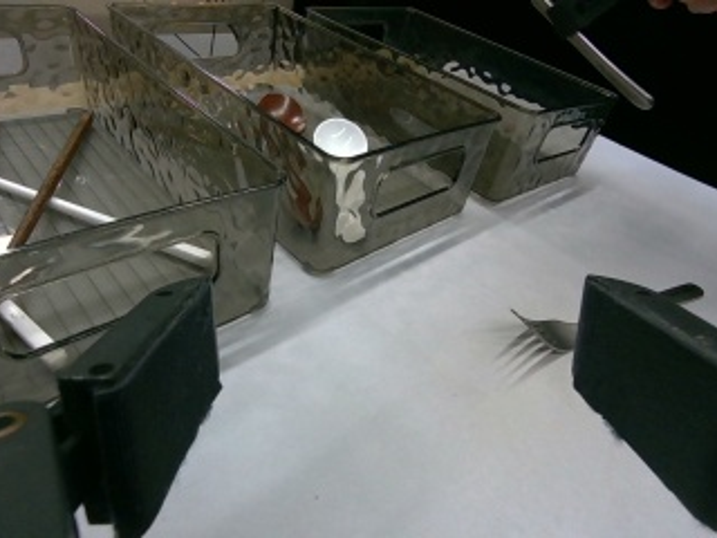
Depth estimate for the white tabletop at (422, 427), please.
A: 0.900 meters B: 0.217 meters C: 0.442 meters D: 1.834 meters
-> B
Say the depth of the silver metal fork at (556, 328).
A: 0.281 meters B: 0.407 meters C: 0.194 meters
-> A
Distance from camera: which is greater, the surface at (563, 292) or the surface at (339, 384)?
A: the surface at (563, 292) B: the surface at (339, 384)
-> A
Estimate depth: the surface at (126, 171).
A: 0.560 meters B: 0.324 meters C: 0.969 meters
-> B
